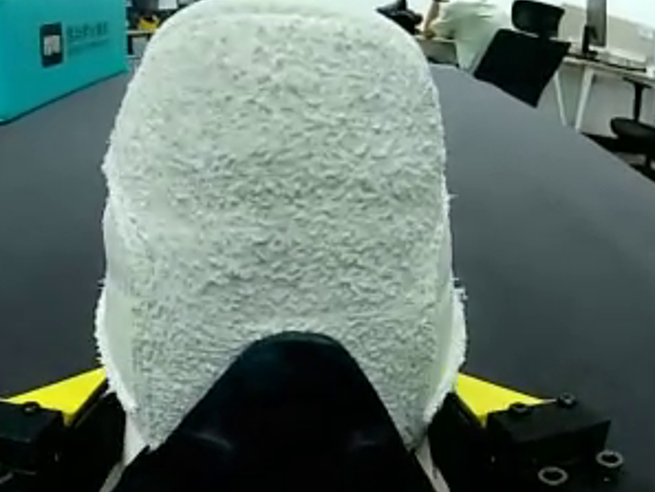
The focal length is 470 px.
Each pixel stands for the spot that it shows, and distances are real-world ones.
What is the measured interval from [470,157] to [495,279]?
20.0 cm

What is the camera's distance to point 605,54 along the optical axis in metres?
2.762

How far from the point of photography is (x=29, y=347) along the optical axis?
0.490ft

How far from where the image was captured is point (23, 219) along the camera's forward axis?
0.236 m

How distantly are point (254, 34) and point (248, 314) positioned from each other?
0.042m

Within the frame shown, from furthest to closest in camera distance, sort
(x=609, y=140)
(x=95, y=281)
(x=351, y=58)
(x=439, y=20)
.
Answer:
(x=609, y=140), (x=439, y=20), (x=95, y=281), (x=351, y=58)

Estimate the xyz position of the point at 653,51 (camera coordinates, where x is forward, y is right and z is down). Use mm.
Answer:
(2958, 2808, -1508)

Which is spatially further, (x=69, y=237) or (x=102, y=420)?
(x=69, y=237)

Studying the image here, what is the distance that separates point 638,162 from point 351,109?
150.03 inches

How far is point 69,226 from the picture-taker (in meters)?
0.235

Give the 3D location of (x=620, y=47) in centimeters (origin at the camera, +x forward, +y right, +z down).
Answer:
(295.6, 241.4, -149.4)

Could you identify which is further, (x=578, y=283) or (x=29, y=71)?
(x=29, y=71)

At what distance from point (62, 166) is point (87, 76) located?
15.17 inches

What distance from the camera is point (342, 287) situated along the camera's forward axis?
0.072m

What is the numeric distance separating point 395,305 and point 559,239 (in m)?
0.231

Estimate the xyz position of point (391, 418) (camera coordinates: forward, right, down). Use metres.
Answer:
(0.077, 0.011, 0.030)

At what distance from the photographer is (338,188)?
0.226ft

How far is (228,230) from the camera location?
0.068m

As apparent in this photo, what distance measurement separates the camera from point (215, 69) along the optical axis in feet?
0.207

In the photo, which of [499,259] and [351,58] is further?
[499,259]

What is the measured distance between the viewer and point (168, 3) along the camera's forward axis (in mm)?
2553

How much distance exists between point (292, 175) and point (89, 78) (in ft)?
2.278

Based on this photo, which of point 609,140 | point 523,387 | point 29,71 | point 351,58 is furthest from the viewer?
point 609,140
